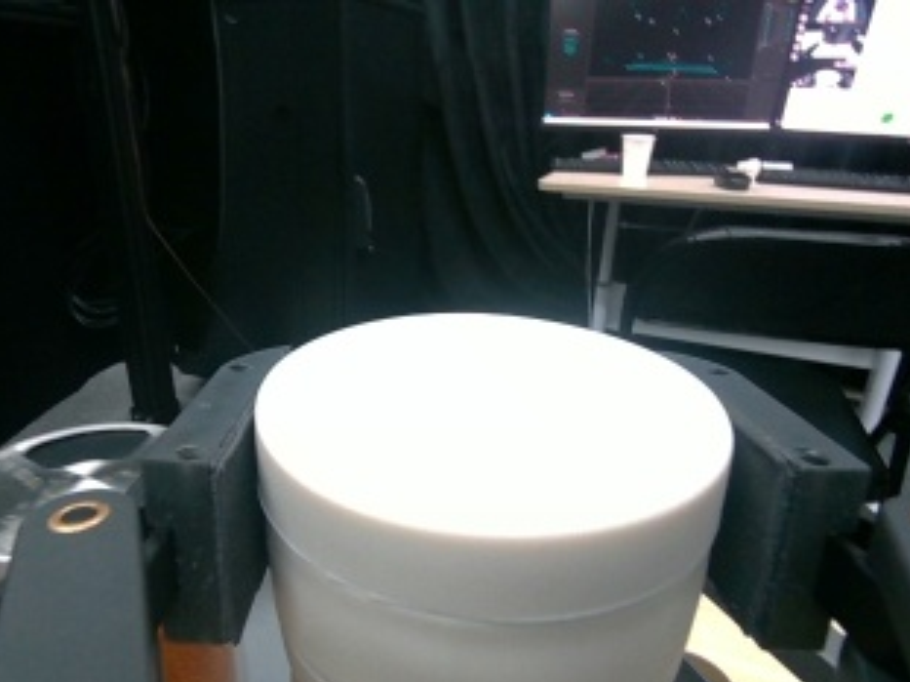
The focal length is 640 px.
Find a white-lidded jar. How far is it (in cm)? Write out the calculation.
Location: (493, 484)
Edge pixels: (264, 507), (721, 507)
Apparent size = 721 - 264 = 457 px
Actual size ~ 5.1 cm
Depth = focal length * actual size / apparent size = 640 * 5.1 / 457 = 7.1 cm
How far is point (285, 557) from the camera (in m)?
0.074
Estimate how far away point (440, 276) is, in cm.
241.1
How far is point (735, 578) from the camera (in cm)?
8.3
